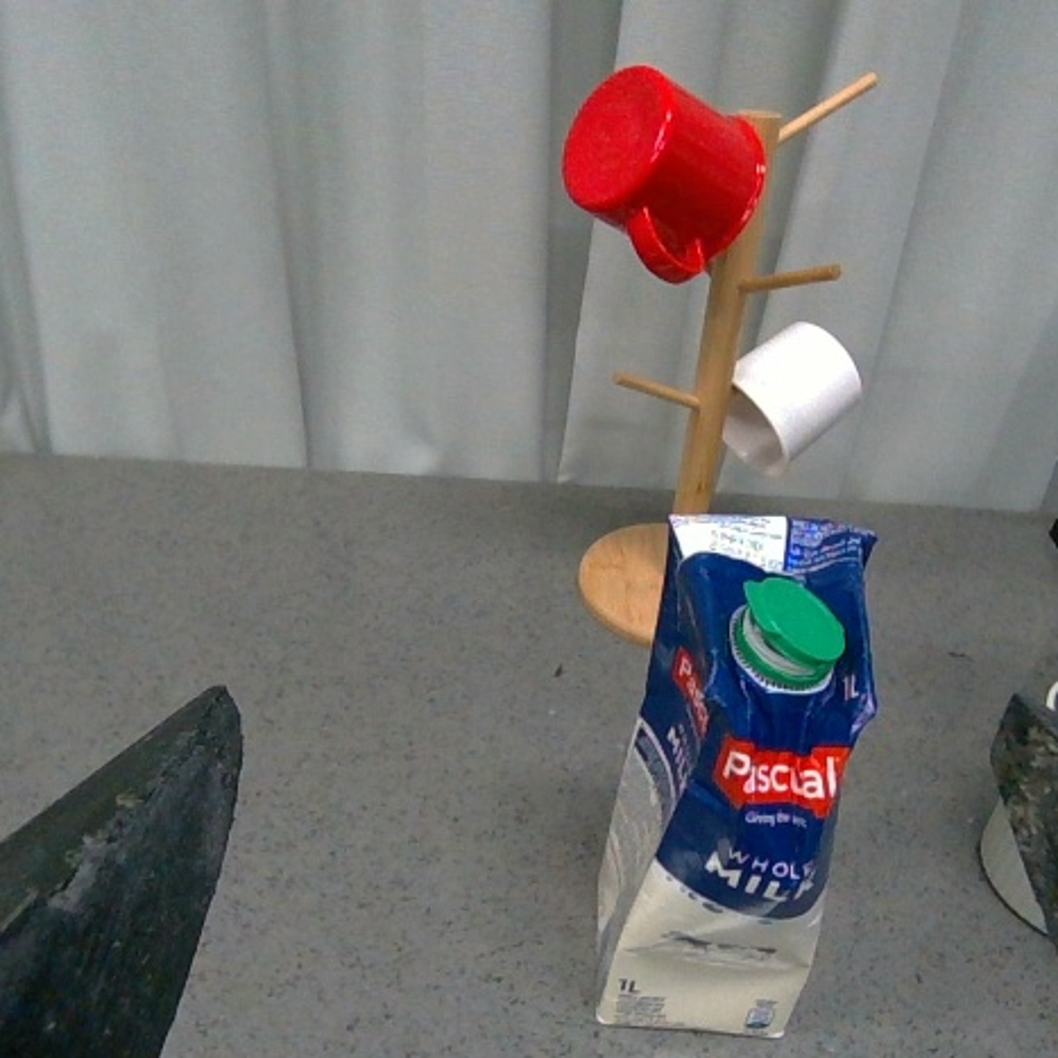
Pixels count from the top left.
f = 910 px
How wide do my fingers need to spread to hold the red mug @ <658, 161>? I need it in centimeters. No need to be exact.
Approx. 7 centimeters.

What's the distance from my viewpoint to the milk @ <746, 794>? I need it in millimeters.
Approx. 254 millimeters.

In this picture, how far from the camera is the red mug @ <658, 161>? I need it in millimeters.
Approx. 386 millimeters.

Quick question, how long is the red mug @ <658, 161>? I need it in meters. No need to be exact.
Approx. 0.09 meters.

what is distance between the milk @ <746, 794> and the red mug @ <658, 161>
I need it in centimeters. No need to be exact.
Approx. 27 centimeters.

